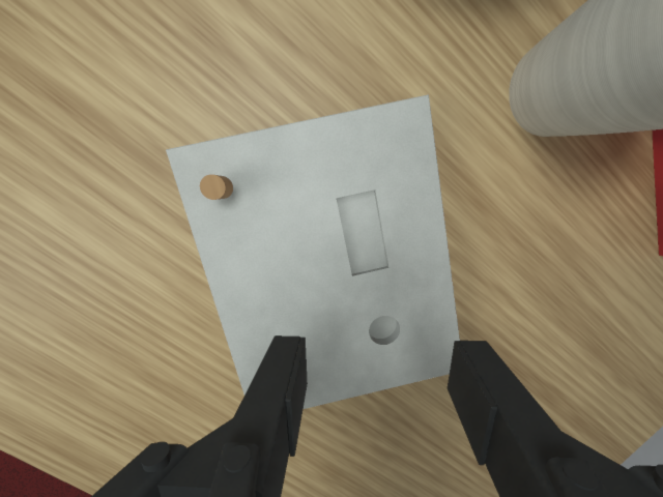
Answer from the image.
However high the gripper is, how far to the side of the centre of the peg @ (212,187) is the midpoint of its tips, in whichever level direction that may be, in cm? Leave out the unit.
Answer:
8
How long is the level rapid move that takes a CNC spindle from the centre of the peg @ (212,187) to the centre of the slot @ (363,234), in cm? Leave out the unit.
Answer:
7
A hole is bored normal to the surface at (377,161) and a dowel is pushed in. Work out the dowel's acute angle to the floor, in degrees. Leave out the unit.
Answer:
90
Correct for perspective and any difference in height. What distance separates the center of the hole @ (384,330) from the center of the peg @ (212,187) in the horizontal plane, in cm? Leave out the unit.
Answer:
12
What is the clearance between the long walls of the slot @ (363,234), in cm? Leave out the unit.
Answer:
2
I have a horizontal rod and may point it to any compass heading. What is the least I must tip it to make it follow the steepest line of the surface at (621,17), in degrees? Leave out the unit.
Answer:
86
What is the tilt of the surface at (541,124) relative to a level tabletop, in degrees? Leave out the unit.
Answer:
82
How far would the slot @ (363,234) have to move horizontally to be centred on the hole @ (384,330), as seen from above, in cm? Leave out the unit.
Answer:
6
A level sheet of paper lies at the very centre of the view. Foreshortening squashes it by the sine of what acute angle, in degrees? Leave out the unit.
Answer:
78
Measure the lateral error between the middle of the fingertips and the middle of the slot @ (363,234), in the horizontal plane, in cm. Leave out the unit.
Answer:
3
